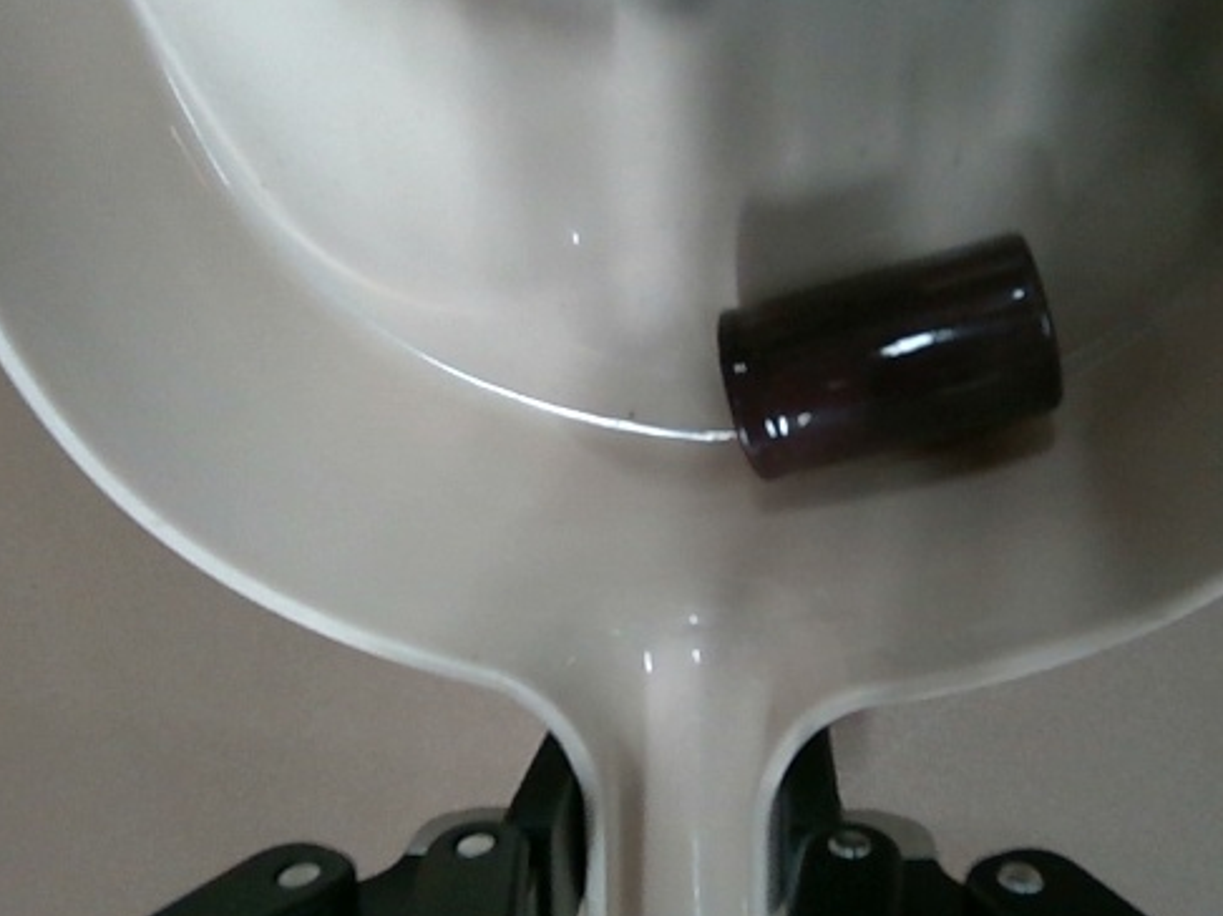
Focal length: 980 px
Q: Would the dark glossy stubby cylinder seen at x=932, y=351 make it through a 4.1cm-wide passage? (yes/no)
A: Yes.
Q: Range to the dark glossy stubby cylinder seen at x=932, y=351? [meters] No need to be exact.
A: 0.16m, roughly.
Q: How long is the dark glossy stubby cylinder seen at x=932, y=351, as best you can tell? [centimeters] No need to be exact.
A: 6cm, roughly.
